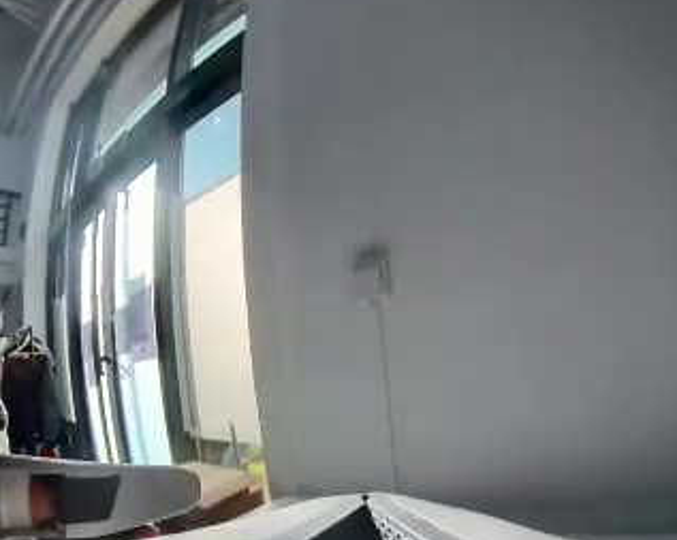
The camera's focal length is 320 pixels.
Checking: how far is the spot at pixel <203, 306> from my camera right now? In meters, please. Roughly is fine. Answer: 1.47 meters from the camera.
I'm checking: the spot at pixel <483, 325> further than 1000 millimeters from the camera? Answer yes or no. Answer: no
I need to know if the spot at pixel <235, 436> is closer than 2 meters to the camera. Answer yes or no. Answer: yes
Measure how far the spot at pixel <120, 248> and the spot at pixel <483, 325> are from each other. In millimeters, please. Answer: Around 2251 millimeters.
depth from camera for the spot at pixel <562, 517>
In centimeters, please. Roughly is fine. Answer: 41 centimeters or so.
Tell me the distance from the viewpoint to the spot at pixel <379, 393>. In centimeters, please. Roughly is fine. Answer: Approximately 66 centimeters.
